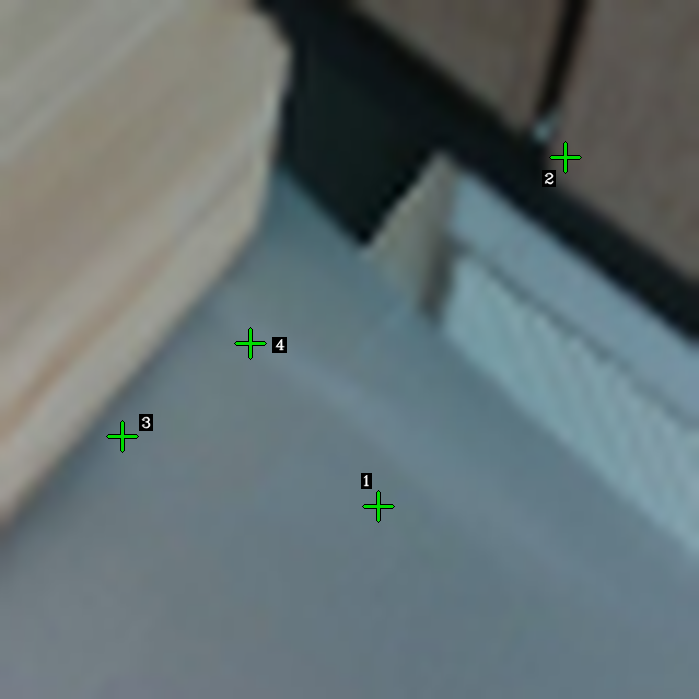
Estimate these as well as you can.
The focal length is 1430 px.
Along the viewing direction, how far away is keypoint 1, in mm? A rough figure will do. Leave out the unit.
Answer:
932
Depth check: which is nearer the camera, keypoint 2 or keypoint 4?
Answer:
keypoint 2
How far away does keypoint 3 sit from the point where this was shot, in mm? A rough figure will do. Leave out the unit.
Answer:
883
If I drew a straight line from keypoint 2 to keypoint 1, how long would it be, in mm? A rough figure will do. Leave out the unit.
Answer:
461
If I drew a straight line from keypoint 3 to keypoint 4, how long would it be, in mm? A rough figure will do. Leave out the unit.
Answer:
120
